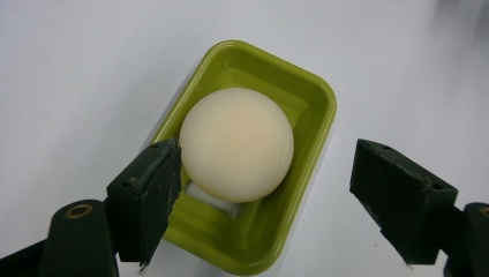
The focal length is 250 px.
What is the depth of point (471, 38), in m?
0.24
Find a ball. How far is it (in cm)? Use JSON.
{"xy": [237, 152], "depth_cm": 13.8}
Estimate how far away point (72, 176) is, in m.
0.17
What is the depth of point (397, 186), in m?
0.07
